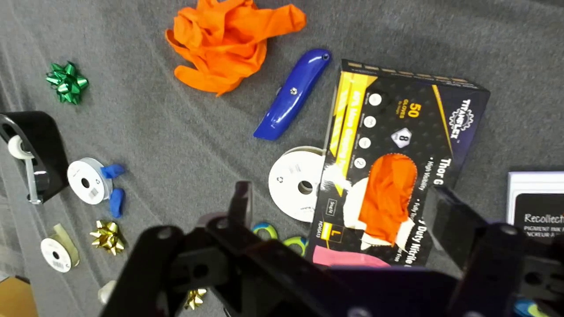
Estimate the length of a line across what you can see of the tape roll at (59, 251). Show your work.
Real size ≈ 7.9 cm
Endpoints: (49, 236), (70, 268)
Size in the image = √((70 − 49)² + (268 − 236)²) = 38 px
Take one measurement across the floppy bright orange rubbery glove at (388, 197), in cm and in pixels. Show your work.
Real size ≈ 4.3 cm
Endpoints: (366, 192), (408, 202)
Size in the image = √((408 − 366)² + (202 − 192)²) = 43 px
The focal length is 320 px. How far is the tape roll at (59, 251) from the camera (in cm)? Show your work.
Distance from the camera = focal length × real size ÷ size in the image = 320 × 7.9 ÷ 38 = 66.5 cm
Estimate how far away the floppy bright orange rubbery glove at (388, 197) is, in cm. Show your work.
Distance from the camera = focal length × real size ÷ size in the image = 320 × 4.3 ÷ 43 = 32.0 cm
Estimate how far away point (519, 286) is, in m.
0.083
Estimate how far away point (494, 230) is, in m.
0.114
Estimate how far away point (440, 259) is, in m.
0.407
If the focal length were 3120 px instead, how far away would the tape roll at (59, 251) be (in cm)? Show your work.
Distance from the camera = focal length × real size ÷ size in the image = 3120 × 7.9 ÷ 38 = 648.6 cm
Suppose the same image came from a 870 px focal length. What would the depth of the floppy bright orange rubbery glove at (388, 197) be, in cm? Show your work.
Distance from the camera = focal length × real size ÷ size in the image = 870 × 4.3 ÷ 43 = 87.0 cm
